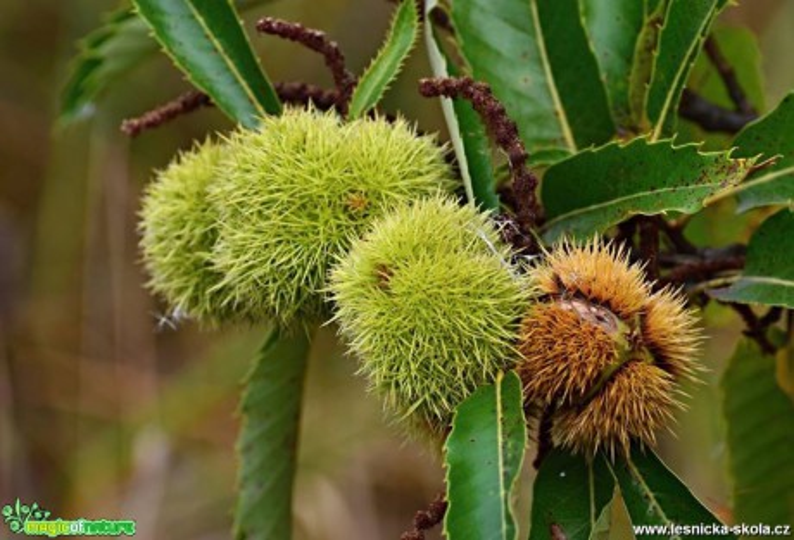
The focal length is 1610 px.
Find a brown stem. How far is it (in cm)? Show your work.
Pixel: (204, 100)
Endpoints: (121, 123), (335, 90)
Apparent span = sqrt((335 - 121)^2 + (123 - 90)^2) = 217 px
True span ≈ 7.0 cm
Depth = focal length * true span / apparent span = 1610 * 7.0 / 217 = 51.9 cm
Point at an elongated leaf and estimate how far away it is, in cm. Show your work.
Pixel: (632, 183)
Endpoints: (544, 200), (753, 161)
Apparent span = sqrt((753 - 544)^2 + (200 - 161)^2) = 213 px
True span ≈ 6.1 cm
Depth = focal length * true span / apparent span = 1610 * 6.1 / 213 = 46.1 cm
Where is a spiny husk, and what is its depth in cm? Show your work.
Pixel: (309, 204)
Endpoints: (220, 283), (404, 121)
Apparent span = sqrt((404 - 220)^2 + (283 - 121)^2) = 245 px
True span ≈ 7.1 cm
Depth = focal length * true span / apparent span = 1610 * 7.1 / 245 = 46.7 cm
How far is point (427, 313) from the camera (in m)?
0.431
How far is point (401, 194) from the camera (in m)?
0.466
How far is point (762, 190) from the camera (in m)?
0.490
